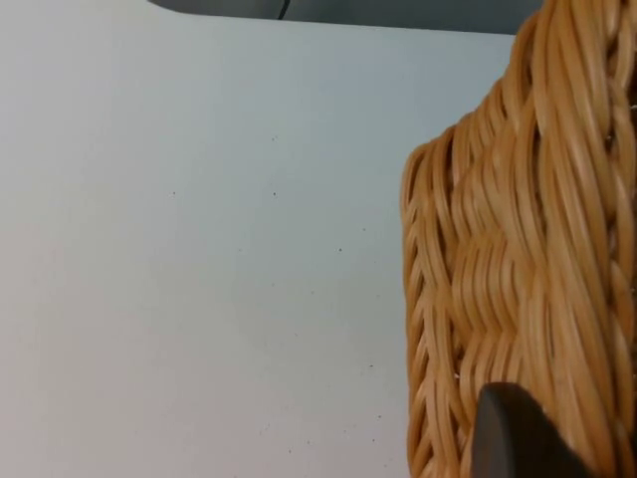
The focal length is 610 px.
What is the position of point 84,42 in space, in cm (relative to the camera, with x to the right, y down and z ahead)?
(-14.0, -12.2, 36.3)

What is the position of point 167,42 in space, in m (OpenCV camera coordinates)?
(-0.097, -0.130, 0.385)

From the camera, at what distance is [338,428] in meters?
0.304

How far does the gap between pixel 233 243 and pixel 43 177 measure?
10.1 cm

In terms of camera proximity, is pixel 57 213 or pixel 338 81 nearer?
pixel 57 213

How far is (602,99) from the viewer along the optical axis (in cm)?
10.9

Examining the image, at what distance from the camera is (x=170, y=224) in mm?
325

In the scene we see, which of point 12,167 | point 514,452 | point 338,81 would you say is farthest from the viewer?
point 338,81

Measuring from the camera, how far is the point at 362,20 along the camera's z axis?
498 mm

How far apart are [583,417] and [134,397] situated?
220 mm

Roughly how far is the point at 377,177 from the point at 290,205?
0.216ft

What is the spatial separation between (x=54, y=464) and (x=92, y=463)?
0.58 inches

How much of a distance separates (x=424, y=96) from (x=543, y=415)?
34.9 centimetres

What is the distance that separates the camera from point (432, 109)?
421 millimetres

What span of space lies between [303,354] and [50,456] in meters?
0.124

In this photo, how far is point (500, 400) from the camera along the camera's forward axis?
4.25 inches

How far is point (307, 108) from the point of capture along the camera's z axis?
15.66 inches

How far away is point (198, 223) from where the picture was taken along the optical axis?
331 millimetres

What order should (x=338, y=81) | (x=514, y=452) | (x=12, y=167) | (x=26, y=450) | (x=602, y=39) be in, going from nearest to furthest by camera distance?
1. (x=514, y=452)
2. (x=602, y=39)
3. (x=26, y=450)
4. (x=12, y=167)
5. (x=338, y=81)

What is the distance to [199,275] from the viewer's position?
317 millimetres

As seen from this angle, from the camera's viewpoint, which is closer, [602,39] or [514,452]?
[514,452]

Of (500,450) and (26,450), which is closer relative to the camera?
(500,450)

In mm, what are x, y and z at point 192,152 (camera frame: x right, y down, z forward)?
(-75, -56, 351)
